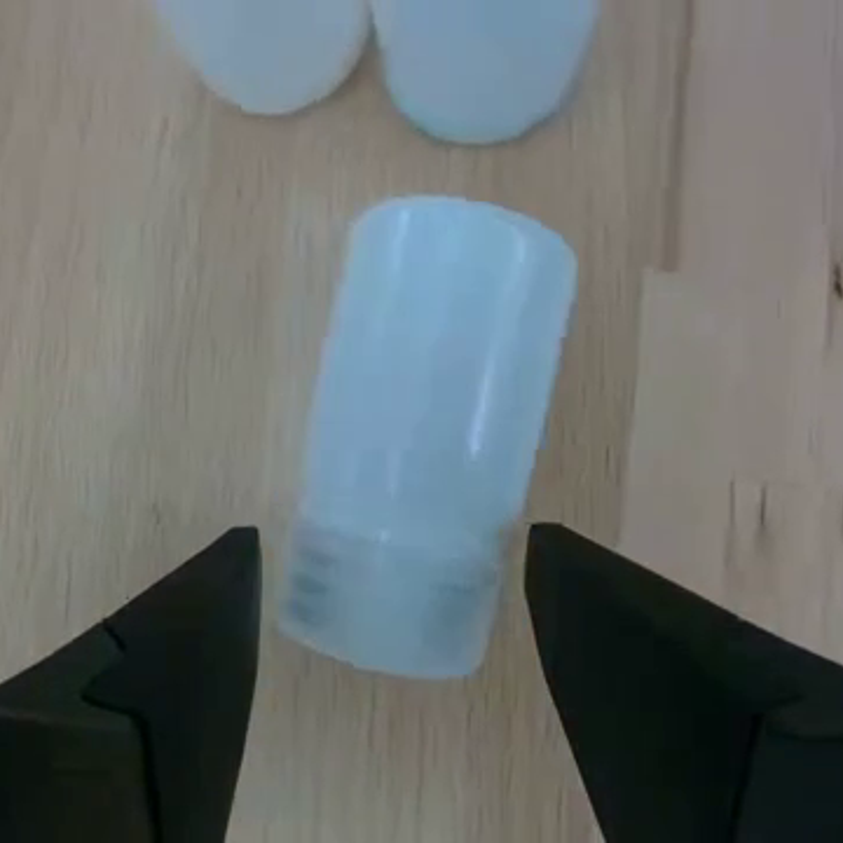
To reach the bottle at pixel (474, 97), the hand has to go right.
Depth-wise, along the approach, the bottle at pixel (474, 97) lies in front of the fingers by 2.9cm.
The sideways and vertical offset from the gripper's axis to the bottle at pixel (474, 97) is 1.3cm to the right and 6.4cm up.
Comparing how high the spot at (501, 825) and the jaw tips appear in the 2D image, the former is lower.
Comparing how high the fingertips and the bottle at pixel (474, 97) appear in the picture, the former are lower.
